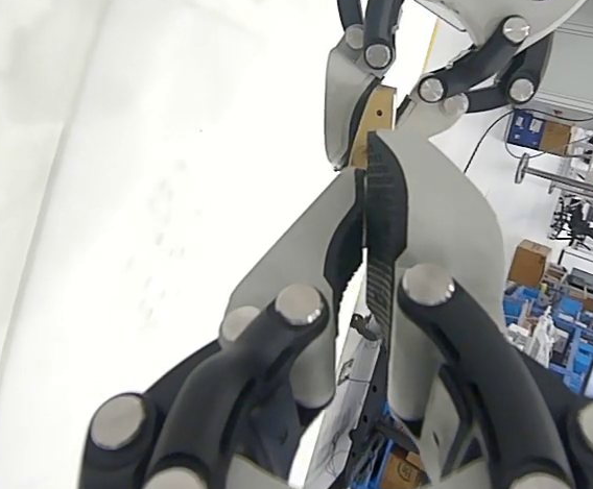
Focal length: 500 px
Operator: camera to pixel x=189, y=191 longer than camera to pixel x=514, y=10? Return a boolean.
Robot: True
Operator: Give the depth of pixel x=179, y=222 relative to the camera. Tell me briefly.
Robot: Looks like 13.5 inches.
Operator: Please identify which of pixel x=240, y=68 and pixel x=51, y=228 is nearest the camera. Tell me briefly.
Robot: Pixel x=51, y=228, I think.
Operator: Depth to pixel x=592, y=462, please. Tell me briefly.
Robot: Close to 2.8 inches.
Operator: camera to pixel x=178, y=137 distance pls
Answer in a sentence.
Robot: I'd estimate 12.3 inches.
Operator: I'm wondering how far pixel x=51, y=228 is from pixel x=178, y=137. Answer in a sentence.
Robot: My estimate is 3.6 inches.
